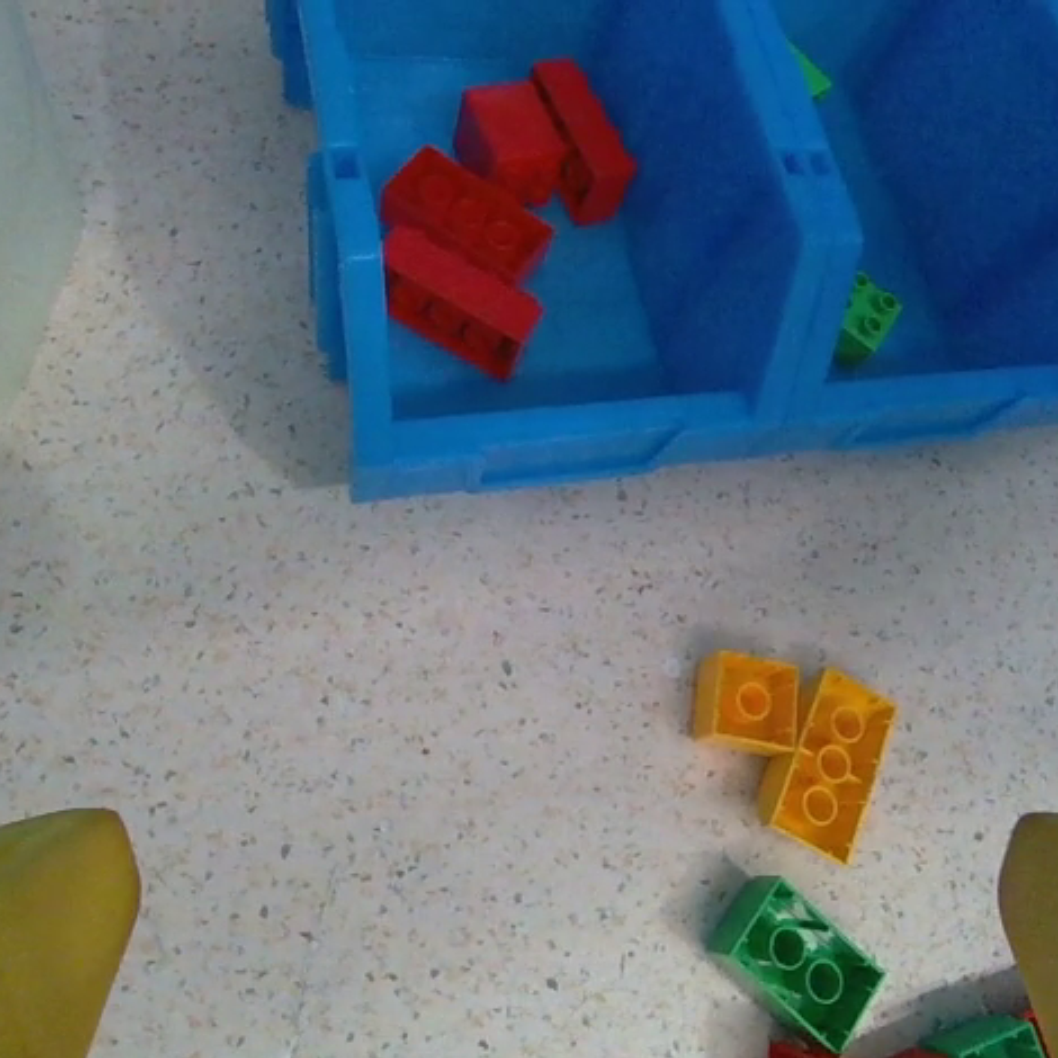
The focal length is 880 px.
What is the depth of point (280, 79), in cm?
38.2
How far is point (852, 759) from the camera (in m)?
0.320
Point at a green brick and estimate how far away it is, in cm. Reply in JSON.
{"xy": [779, 946], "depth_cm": 29.2}
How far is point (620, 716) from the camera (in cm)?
32.1
